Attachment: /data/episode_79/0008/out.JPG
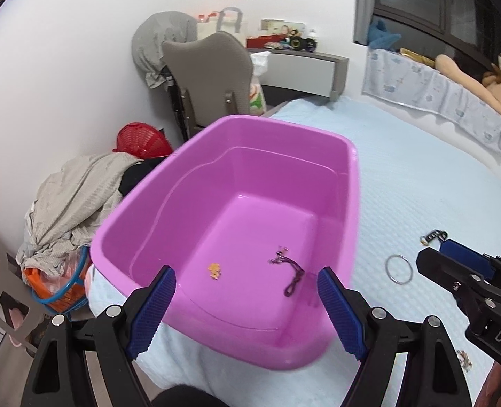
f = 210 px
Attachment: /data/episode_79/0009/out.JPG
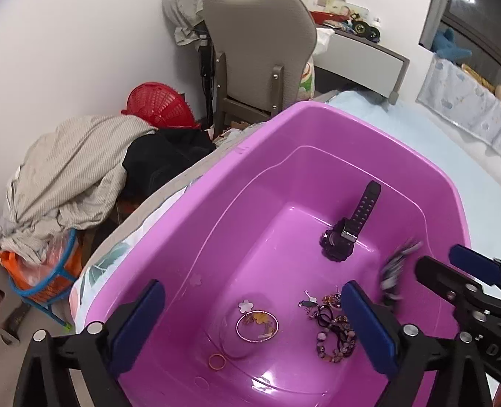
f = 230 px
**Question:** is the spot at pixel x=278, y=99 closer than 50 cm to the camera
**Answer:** No

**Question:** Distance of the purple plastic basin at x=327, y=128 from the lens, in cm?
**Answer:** 28.1 cm

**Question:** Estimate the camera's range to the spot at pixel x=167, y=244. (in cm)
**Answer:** 12.7 cm

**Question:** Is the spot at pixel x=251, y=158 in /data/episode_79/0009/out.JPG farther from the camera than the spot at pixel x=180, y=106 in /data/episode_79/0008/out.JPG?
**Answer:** No

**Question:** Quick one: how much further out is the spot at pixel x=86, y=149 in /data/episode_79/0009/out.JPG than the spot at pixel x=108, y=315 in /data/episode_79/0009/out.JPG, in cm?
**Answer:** 49.1 cm

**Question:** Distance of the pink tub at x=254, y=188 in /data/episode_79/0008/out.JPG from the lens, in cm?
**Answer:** 47.5 cm

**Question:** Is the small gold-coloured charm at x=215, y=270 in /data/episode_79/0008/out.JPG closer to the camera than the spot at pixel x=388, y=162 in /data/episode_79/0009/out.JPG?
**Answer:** No

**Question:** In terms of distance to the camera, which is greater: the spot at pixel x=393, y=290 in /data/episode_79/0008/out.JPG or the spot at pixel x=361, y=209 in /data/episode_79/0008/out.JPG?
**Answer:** The spot at pixel x=361, y=209 in /data/episode_79/0008/out.JPG

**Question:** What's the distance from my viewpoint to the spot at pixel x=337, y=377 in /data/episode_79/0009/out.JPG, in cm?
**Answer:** 21.3 cm

